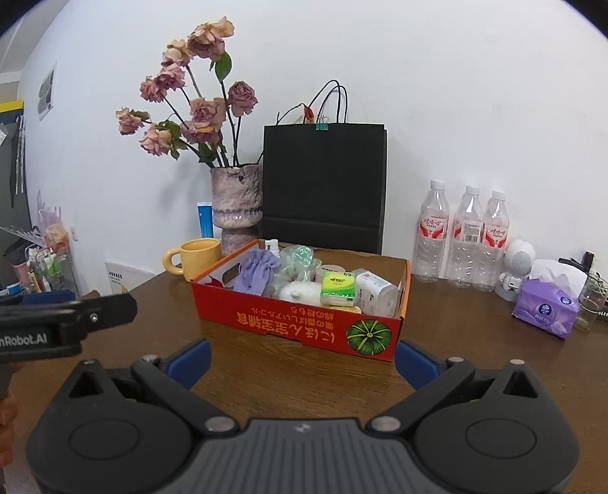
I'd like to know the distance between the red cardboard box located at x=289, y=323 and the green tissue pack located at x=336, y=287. Going straight from the red cardboard box located at x=289, y=323 to the green tissue pack located at x=336, y=287 covers 8.4 cm.
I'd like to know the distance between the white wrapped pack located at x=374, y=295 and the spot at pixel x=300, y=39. Going straight from the white wrapped pack located at x=374, y=295 to the spot at pixel x=300, y=39 covers 62.3 cm.
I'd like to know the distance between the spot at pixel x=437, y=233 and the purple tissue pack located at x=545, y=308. Going straight from the spot at pixel x=437, y=233 to the purple tissue pack located at x=545, y=308 covers 27.6 cm.
